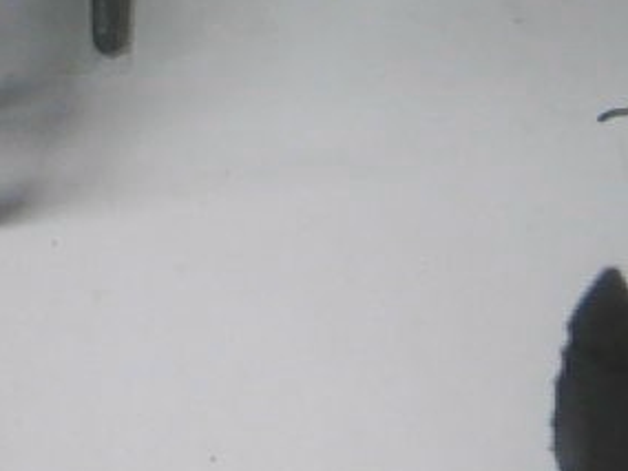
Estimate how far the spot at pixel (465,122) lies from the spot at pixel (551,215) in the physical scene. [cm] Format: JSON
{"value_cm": 3.5}

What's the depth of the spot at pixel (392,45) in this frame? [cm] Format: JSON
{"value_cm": 32.1}

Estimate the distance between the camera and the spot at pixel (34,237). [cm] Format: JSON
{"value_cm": 32.5}

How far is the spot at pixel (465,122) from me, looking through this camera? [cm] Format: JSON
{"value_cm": 30.9}

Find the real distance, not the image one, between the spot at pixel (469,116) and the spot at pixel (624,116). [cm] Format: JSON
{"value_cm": 4.0}

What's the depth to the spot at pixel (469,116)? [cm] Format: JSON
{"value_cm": 30.9}

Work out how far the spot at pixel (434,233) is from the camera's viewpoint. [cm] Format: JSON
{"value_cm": 30.1}

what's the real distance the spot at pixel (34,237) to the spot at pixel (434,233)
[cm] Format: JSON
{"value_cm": 11.9}

